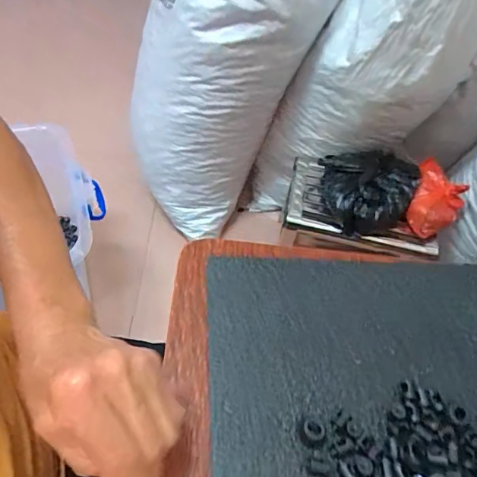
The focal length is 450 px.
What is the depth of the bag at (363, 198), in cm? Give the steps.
Opposite edges: (319, 186), (418, 186)
Physical size ≈ 19.0 cm
Apparent size = 418 - 319 = 99 px
Depth = focal length * physical size / apparent size = 450 * 19.0 / 99 = 86.4 cm
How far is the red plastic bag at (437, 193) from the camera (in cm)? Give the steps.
Opposite edges: (438, 164), (417, 236)
Physical size ≈ 14.5 cm
Apparent size = sqrt((438 - 417)^2 + (236 - 164)^2) = 75 px
Depth = focal length * physical size / apparent size = 450 * 14.5 / 75 = 87.0 cm
